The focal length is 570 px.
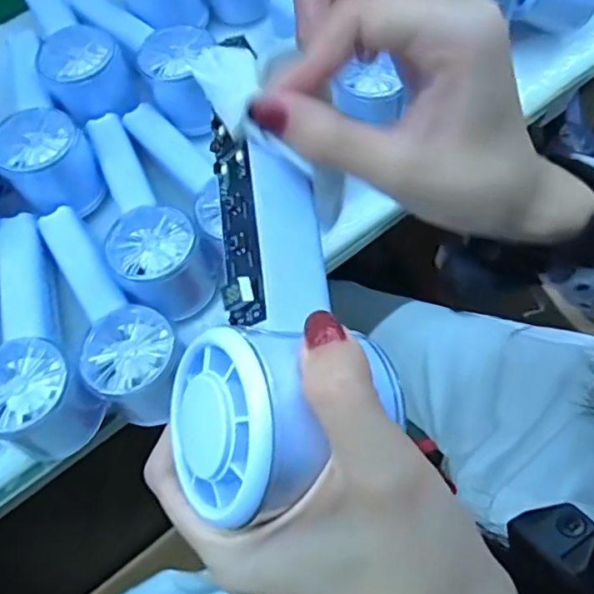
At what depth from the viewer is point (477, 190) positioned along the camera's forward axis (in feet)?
0.660

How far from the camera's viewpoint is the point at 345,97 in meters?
0.188

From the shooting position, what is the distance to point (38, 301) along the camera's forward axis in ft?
1.209

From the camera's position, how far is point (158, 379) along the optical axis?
1.054 feet

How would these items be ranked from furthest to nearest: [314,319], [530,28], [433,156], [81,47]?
[530,28], [81,47], [433,156], [314,319]

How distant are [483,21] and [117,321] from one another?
0.254 meters

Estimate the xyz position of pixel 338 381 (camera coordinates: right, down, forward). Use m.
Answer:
(0.011, 0.022, 0.151)

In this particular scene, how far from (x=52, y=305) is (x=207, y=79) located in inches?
9.32

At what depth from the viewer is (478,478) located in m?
0.472

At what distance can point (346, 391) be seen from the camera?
0.150m

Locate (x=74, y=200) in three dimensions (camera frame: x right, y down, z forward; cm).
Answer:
(-15.0, -6.6, 38.8)

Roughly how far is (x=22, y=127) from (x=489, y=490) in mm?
427

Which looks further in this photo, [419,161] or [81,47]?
[81,47]

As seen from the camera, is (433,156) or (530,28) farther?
(530,28)

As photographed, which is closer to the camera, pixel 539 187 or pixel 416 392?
pixel 539 187

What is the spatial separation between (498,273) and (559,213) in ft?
0.153

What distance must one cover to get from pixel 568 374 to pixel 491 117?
11.23 inches

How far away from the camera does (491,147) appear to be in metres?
0.195

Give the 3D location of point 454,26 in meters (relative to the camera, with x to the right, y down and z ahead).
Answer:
(0.050, -0.087, 0.174)

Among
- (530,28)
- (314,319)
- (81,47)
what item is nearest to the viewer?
(314,319)

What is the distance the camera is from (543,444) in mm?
417

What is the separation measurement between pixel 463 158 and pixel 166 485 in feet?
0.492

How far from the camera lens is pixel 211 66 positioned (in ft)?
0.620
